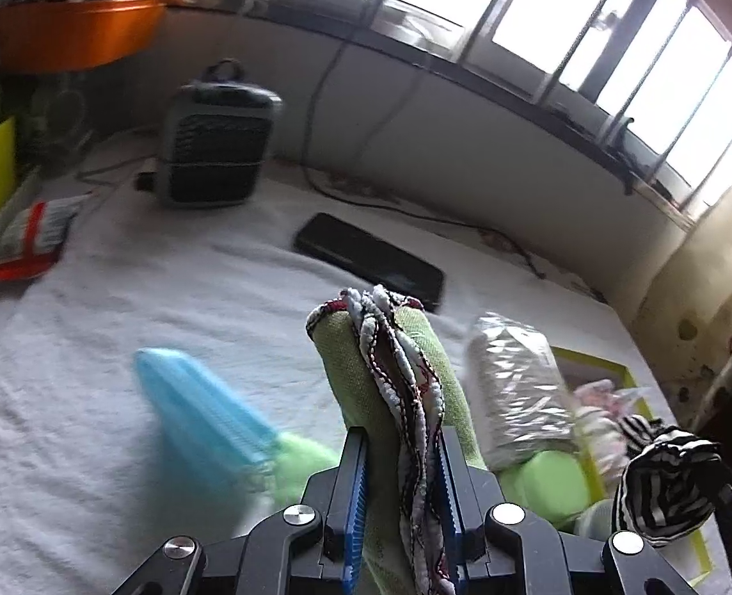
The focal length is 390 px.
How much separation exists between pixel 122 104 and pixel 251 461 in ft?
1.75

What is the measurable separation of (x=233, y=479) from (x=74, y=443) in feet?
0.36

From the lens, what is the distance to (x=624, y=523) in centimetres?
13.5

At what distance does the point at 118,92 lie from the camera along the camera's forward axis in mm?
415

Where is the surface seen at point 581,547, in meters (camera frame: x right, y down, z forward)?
(0.044, 0.051, 0.061)

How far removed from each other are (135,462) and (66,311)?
0.14m

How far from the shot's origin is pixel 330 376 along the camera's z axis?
4.78 inches

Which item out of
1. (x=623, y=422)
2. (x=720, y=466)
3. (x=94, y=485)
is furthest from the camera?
(x=623, y=422)

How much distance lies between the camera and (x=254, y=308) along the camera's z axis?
311mm

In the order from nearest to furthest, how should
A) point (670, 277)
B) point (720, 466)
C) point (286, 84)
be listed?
point (720, 466)
point (286, 84)
point (670, 277)

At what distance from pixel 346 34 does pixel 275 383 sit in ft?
1.48

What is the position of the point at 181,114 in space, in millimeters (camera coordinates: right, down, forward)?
(-164, -164, 295)

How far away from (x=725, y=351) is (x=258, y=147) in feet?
3.08

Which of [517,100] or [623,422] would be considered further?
[517,100]

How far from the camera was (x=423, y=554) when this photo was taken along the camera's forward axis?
0.09m

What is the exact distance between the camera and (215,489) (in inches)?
6.94

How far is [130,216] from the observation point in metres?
0.34

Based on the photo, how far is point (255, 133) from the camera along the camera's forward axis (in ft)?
1.14

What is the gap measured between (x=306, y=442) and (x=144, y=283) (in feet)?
0.64

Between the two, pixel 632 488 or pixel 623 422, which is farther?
pixel 623 422

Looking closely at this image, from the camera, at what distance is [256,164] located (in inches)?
14.78

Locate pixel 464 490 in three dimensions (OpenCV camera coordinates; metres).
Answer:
(0.022, 0.044, 0.081)

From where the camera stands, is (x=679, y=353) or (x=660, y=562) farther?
(x=679, y=353)
